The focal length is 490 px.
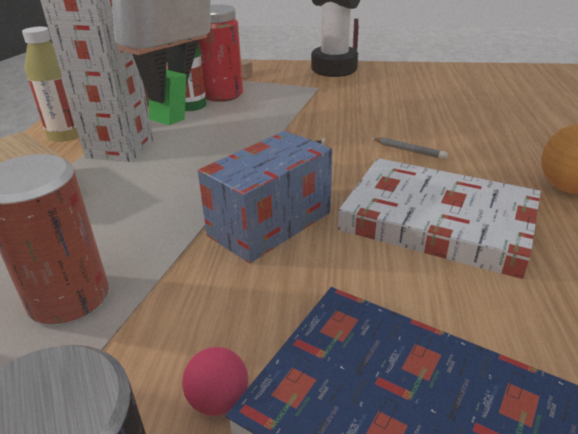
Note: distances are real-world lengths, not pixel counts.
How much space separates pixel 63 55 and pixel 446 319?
490 millimetres

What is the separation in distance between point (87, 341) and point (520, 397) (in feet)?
1.007

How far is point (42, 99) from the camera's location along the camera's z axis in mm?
645

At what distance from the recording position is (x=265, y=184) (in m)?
0.426

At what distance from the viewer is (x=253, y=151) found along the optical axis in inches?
18.68

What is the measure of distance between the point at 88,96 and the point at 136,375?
1.195 feet

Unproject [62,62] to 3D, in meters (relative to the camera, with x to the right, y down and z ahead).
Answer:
(-0.258, -0.176, 0.562)

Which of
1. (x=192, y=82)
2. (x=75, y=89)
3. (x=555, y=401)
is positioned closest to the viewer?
(x=555, y=401)

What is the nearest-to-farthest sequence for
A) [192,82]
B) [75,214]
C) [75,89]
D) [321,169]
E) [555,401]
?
[555,401] → [75,214] → [321,169] → [75,89] → [192,82]

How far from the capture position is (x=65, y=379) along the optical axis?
0.717 feet

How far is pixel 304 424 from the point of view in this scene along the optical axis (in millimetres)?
293

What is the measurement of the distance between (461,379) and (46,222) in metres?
0.296

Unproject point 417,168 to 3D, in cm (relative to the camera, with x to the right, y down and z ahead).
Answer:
(14.2, -5.3, 54.5)

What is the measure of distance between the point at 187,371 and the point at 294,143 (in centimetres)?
25.4

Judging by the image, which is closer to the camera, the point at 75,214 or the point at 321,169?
the point at 75,214

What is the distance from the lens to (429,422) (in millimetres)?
292

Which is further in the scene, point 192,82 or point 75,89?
point 192,82

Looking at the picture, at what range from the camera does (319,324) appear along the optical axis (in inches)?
14.07

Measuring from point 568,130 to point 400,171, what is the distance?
17.7cm

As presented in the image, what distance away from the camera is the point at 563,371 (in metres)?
0.350

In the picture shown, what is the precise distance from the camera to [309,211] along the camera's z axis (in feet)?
1.609

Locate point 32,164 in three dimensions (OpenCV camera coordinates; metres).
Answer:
(-0.187, -0.038, 0.359)

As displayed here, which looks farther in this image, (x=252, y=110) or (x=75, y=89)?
(x=252, y=110)
